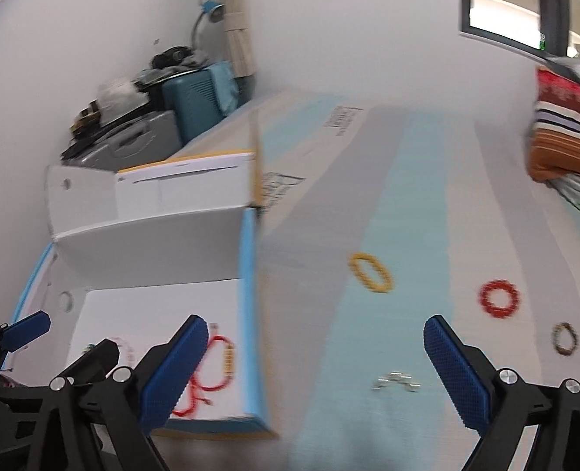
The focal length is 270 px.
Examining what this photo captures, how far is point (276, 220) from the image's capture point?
0.488m

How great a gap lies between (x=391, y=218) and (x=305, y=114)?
0.672m

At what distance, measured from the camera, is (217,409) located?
236 mm

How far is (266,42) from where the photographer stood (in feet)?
3.469

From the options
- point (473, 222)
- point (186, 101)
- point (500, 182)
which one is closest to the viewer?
point (473, 222)

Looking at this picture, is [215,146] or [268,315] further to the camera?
[215,146]

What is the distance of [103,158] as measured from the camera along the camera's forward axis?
0.669 meters

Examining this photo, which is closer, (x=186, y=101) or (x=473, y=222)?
(x=473, y=222)

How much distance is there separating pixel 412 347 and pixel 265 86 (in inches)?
52.30

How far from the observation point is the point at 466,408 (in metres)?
0.058

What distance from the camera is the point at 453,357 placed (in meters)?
0.073

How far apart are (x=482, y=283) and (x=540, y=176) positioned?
62.1cm

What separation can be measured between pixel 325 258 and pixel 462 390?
0.339 metres

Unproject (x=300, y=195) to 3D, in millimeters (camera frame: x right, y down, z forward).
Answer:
(21, -84, 557)

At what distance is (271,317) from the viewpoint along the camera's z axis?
32.8 cm

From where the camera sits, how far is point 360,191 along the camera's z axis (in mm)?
555

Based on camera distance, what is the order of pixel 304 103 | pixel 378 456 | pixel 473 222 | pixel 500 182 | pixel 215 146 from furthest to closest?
1. pixel 304 103
2. pixel 215 146
3. pixel 500 182
4. pixel 473 222
5. pixel 378 456

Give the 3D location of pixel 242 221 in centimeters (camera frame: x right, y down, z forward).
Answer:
(-5.8, -1.6, 31.9)

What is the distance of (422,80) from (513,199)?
0.694m

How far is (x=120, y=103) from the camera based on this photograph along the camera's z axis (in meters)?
0.721

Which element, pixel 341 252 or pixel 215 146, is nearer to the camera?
pixel 341 252

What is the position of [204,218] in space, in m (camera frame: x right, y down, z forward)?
(-0.103, -0.021, 0.312)

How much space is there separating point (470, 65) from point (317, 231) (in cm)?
103.4
